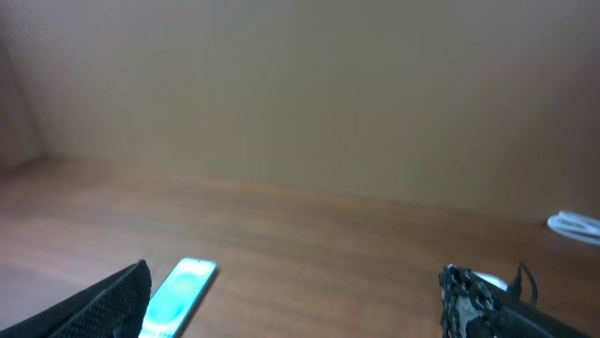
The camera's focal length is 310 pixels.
shift to point the jaws at the phone: left 0.176m, down 0.287m
tool tip to the phone along axis: 0.259m
